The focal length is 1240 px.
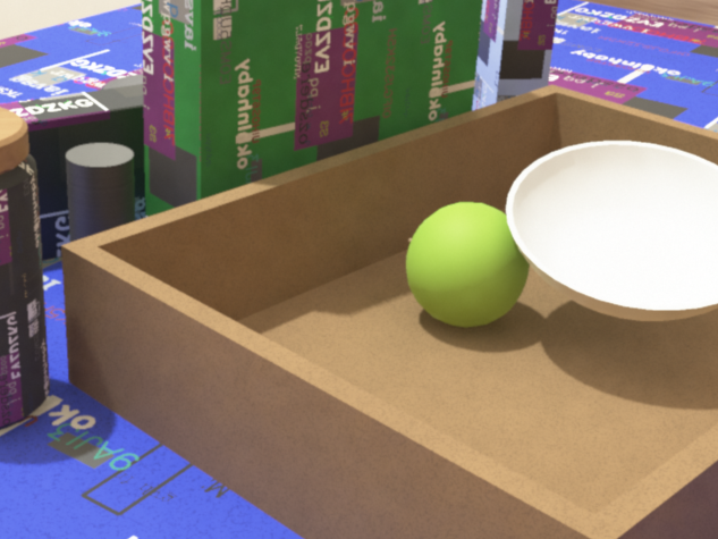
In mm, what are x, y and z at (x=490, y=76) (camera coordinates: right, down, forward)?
(94, -137, 889)

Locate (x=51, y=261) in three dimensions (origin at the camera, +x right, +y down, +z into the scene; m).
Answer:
(-0.183, -0.005, 0.733)

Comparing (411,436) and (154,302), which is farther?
(154,302)

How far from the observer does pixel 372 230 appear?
29.00 inches

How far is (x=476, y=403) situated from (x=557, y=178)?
15.1 cm

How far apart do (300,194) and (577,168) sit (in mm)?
157

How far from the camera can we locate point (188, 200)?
68.2 cm

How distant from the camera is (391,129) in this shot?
753 millimetres

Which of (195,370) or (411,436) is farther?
(195,370)

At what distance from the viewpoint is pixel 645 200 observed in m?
0.701

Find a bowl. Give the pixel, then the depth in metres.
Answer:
(640, 229), 0.694 metres

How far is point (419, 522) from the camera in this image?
46.1 cm

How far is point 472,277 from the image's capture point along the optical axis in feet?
2.111

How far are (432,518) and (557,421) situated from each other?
163 millimetres

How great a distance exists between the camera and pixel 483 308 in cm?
65.3

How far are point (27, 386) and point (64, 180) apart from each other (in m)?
0.186

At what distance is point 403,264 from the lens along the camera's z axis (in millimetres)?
749
